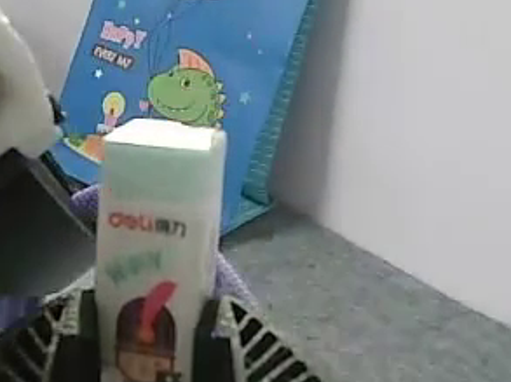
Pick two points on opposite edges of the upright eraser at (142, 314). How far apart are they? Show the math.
Real size ≈ 1.6 cm
Edge pixels: (96, 311), (198, 319)
Size in pixels = √((198 - 96)² + (319 - 311)²) = 102 px
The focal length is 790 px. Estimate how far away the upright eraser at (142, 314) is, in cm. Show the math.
Distance from the camera = focal length × real size / size in pixels = 790 × 1.6 / 102 = 12.4 cm
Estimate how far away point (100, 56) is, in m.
0.653
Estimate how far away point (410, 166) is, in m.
0.567
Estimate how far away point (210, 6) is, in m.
0.609
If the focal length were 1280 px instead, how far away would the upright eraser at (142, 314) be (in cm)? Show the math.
Distance from the camera = focal length × real size / size in pixels = 1280 × 1.6 / 102 = 20.1 cm
